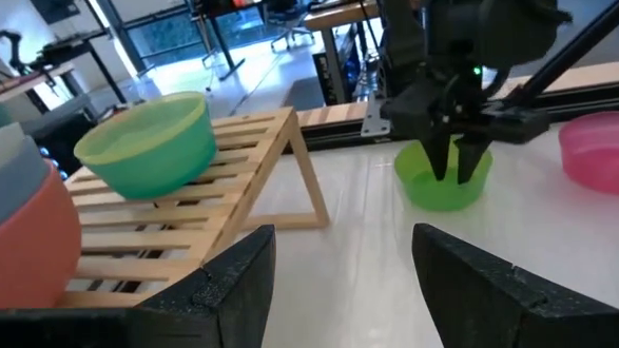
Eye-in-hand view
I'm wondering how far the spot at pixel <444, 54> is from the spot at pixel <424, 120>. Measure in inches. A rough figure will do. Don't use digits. Three inches.
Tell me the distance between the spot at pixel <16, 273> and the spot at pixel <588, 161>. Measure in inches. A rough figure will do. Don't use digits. Twenty-two inches.
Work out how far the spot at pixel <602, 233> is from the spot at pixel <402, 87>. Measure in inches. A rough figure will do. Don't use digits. Twelve inches.
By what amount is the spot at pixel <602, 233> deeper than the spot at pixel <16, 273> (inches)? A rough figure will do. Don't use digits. Seven inches.
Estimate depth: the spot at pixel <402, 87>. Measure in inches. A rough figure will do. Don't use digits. Twenty-one inches.
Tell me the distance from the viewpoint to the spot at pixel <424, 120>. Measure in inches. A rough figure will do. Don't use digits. Thirteen inches.
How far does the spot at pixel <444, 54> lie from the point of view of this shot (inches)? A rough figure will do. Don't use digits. Fourteen inches.
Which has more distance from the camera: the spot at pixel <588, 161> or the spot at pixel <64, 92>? The spot at pixel <64, 92>.
